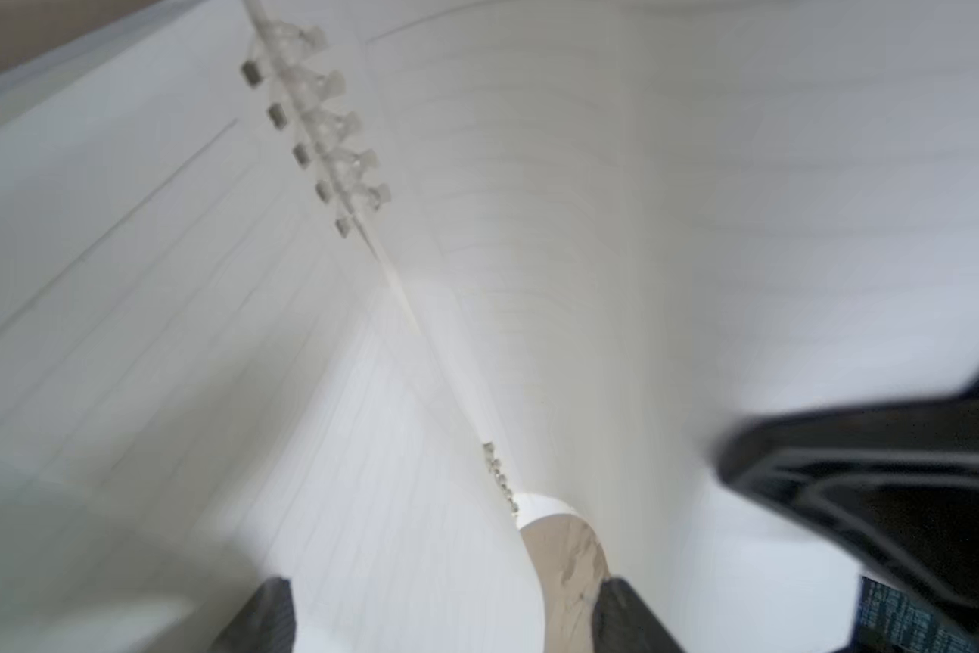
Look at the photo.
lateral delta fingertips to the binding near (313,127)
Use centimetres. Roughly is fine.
Roughly 3 centimetres left.
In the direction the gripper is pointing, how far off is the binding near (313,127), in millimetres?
The binding near (313,127) is 59 millimetres ahead.
